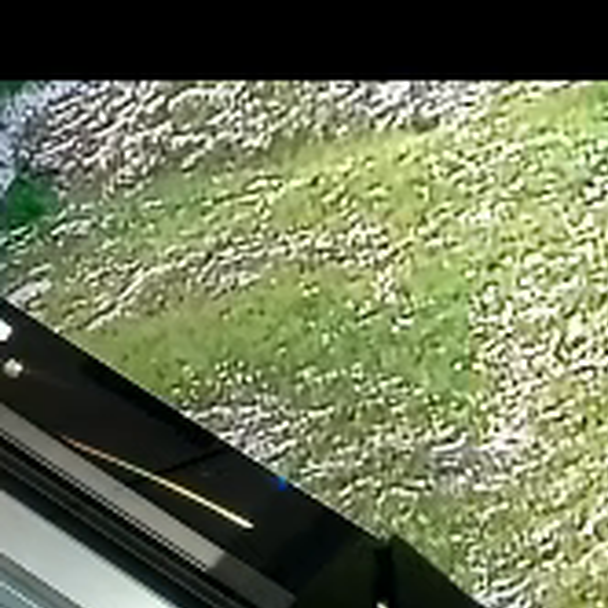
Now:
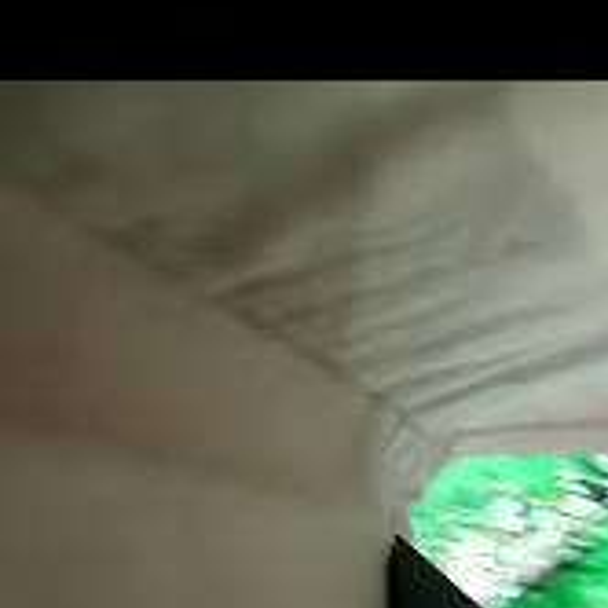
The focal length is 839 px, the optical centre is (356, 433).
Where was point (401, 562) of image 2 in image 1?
on the gripper
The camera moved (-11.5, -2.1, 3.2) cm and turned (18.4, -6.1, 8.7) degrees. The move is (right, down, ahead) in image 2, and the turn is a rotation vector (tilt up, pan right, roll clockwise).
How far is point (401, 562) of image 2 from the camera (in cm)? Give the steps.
Same point in image 1: it moves with the camera, so can't triangulate
Depth ≈ 14.6 cm
